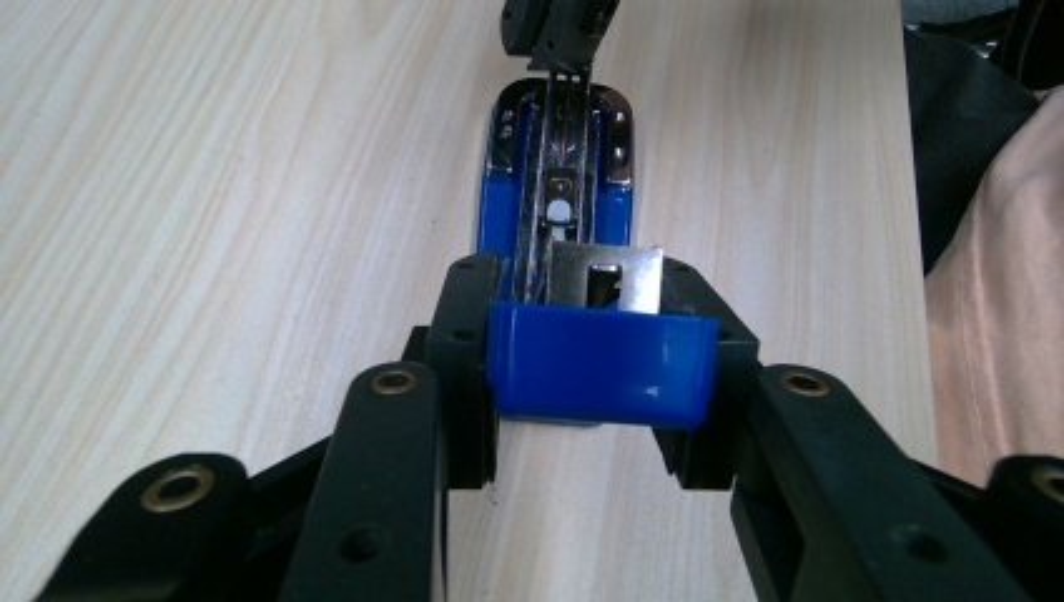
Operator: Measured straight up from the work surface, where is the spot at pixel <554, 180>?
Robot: 2.4 centimeters
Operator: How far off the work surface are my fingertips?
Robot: 7.8 centimeters
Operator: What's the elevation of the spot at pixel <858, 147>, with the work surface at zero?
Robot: 0.0 centimeters
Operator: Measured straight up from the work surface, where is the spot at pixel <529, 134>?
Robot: 1.9 centimeters
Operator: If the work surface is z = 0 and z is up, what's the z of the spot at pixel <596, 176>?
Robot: 1.7 centimeters
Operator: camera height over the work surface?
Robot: 18.1 centimeters
